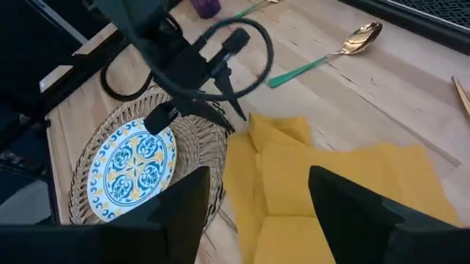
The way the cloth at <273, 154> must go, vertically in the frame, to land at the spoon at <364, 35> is up.
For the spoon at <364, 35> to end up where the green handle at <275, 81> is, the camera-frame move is 13.8 cm left, 6.4 cm down and 5.5 cm forward.
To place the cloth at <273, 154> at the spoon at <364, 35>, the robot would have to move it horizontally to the right in the image.
